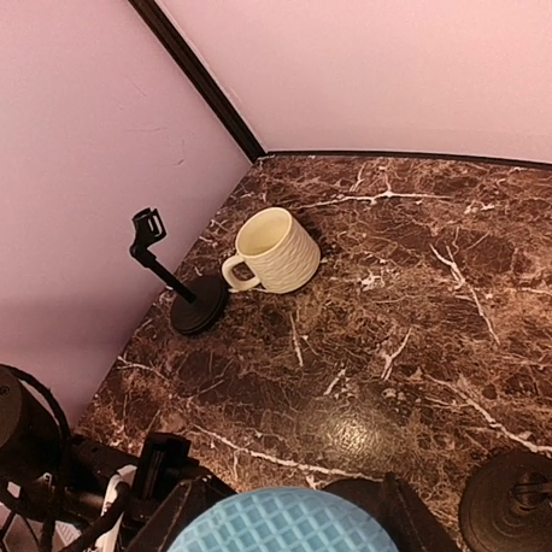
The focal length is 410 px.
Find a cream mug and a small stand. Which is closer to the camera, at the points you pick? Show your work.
Cream mug: at (279, 270), depth ≈ 55.9 cm
Small stand: at (198, 307), depth ≈ 65.4 cm
Comparison: 55.9 < 65.4
Closer to the camera: cream mug
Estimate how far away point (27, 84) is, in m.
0.53
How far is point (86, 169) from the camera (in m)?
0.65
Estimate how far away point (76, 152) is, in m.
0.63
